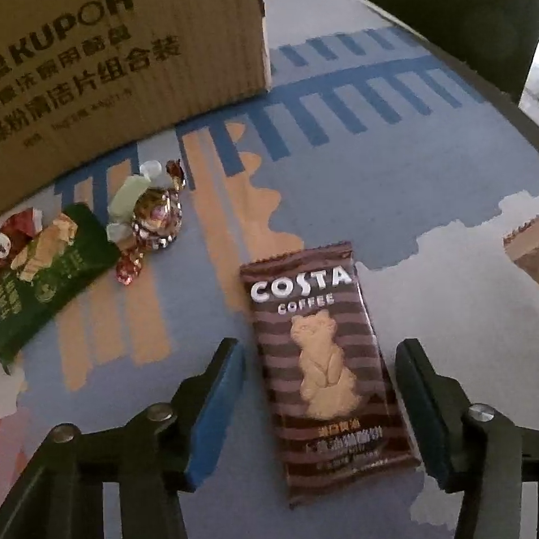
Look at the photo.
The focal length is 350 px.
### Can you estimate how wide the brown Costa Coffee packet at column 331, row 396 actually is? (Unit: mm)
~41 mm

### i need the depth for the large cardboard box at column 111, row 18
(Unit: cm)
~10.7 cm

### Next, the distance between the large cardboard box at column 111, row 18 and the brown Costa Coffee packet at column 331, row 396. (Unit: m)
~0.181 m

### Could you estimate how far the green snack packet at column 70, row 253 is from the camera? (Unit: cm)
~13.4 cm

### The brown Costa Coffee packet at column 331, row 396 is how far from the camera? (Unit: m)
~0.108 m

